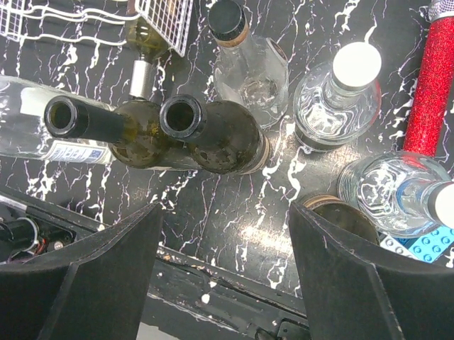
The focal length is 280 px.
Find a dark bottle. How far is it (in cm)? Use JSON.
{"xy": [228, 143], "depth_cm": 24.4}
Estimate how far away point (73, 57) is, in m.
0.535
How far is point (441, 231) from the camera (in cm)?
36.1
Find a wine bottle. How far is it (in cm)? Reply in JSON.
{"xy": [139, 144], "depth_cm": 27.3}
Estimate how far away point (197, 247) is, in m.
0.478
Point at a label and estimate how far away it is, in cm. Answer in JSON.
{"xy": [64, 151], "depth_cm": 36.8}
